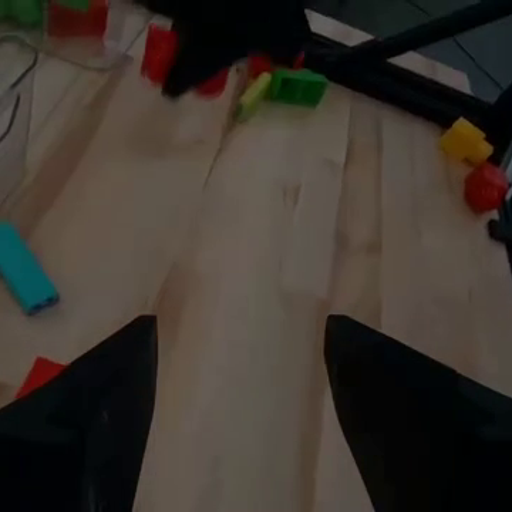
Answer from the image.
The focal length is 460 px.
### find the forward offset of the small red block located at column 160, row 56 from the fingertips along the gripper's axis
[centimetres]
25

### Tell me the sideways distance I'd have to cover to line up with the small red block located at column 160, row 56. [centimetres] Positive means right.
-4

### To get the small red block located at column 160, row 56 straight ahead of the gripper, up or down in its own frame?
up

